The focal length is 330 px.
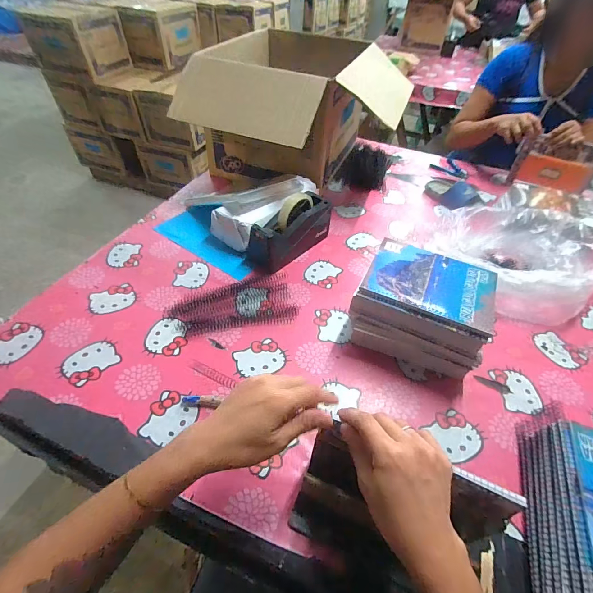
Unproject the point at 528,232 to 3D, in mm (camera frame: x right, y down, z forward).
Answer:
(511, -141, 734)

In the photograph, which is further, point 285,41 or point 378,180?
point 285,41

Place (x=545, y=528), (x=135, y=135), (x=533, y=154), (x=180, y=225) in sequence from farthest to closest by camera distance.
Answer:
(x=135, y=135) → (x=533, y=154) → (x=180, y=225) → (x=545, y=528)

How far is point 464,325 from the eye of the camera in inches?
18.97

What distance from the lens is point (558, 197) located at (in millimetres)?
828

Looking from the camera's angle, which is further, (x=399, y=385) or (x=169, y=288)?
(x=169, y=288)

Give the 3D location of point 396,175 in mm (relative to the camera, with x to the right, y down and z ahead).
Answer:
(322, -390, 1074)

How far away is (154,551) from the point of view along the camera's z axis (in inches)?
43.20

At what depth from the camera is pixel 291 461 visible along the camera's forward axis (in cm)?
46.3

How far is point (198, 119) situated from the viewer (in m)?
0.769

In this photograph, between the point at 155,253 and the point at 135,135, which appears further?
the point at 135,135

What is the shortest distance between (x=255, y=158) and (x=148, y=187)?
2.025 m

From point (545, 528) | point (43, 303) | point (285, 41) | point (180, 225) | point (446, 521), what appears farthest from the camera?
point (285, 41)

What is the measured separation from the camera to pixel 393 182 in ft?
3.342

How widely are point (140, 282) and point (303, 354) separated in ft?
1.214

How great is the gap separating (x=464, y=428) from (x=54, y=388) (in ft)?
2.065

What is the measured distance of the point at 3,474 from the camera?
3.855 feet

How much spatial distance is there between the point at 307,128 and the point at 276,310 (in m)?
0.384

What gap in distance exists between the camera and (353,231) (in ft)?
2.784

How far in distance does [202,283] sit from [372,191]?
579 mm

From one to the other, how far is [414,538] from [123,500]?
25.1 cm

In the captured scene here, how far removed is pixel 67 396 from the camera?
50.4cm

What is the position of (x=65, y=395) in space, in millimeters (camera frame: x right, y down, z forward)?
(-350, 150, 504)
